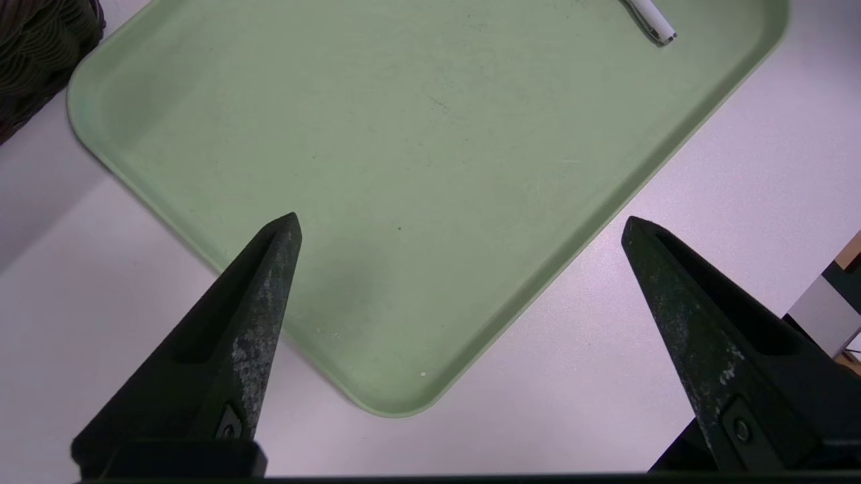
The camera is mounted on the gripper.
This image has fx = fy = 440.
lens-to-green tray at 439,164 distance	10.4 in
